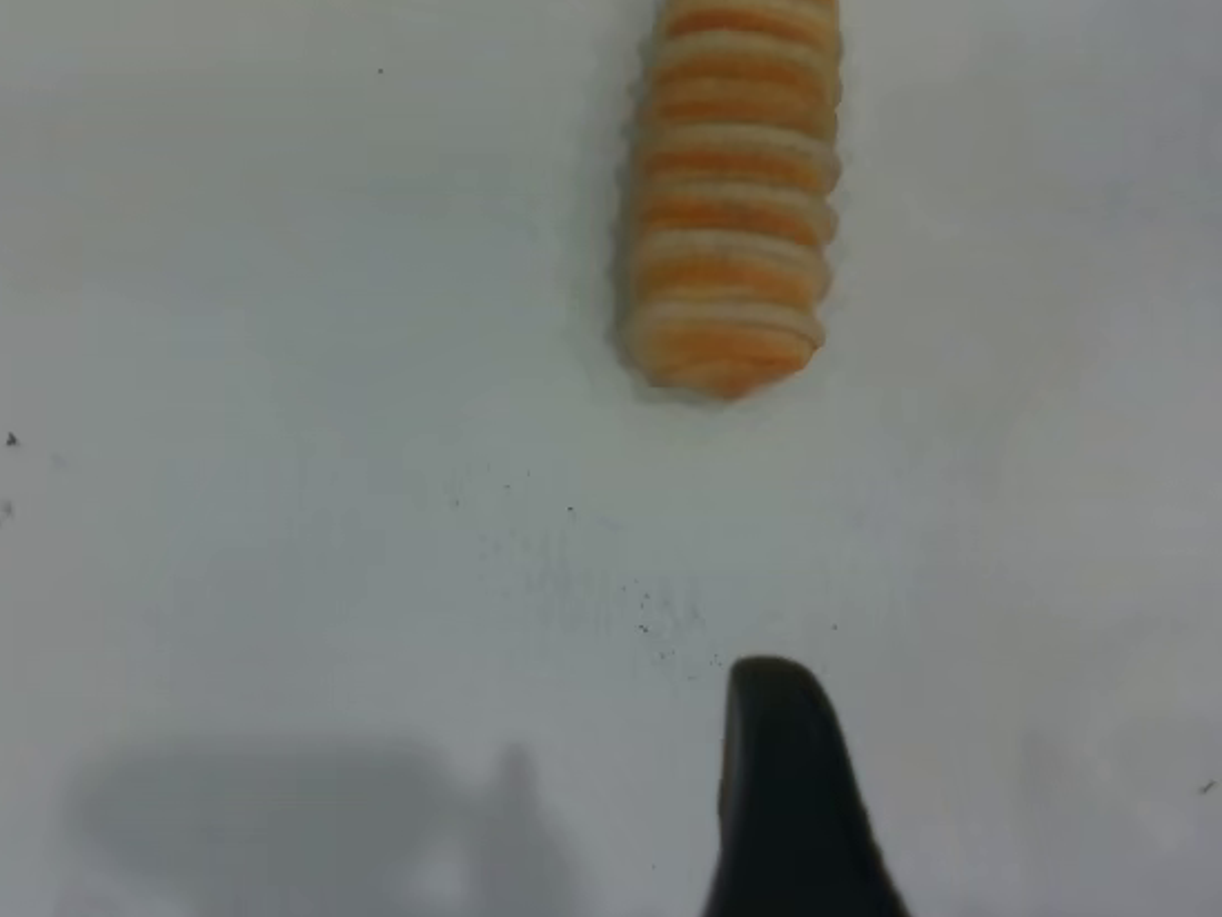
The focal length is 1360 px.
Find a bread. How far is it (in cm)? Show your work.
Location: (733, 170)
Opposite edges: (629, 163), (837, 182)
Span in pixels = √((837 - 629)² + (182 - 163)²) = 209 px
True span ≈ 6.4 cm
Depth = focal length × true span / span in pixels = 1360 × 6.4 / 209 = 41.6 cm
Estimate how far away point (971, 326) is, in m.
0.443
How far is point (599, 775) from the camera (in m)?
0.389
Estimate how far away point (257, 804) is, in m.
0.375
